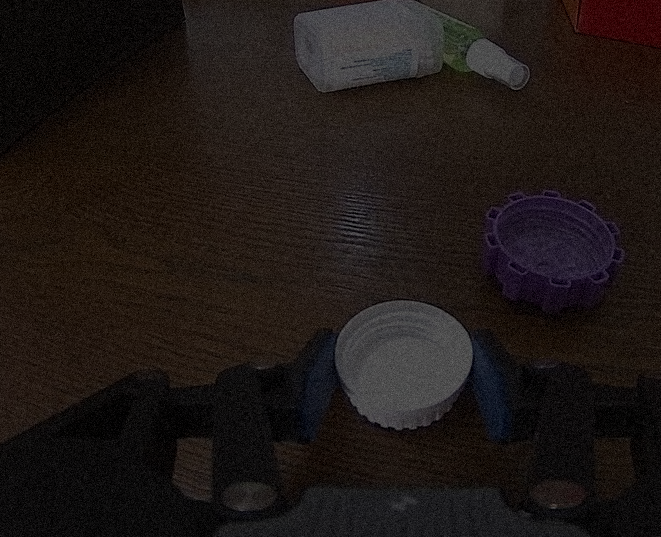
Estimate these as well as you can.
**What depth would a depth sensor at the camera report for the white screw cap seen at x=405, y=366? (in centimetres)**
15.0

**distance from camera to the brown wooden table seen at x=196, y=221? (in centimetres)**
23.1

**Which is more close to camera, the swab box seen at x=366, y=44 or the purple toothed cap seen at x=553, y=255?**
purple toothed cap

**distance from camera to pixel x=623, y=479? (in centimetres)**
13.0

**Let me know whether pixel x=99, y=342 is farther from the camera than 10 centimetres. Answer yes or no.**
Yes.

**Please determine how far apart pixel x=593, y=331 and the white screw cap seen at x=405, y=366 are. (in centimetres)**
7.6

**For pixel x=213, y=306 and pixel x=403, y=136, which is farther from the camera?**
pixel x=403, y=136

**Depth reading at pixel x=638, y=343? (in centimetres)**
16.7

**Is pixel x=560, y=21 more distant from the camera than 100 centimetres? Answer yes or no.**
No.

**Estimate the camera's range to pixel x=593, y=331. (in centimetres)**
17.3

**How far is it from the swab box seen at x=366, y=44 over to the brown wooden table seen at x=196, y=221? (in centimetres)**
15.3

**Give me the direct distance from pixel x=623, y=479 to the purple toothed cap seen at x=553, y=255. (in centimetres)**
9.0

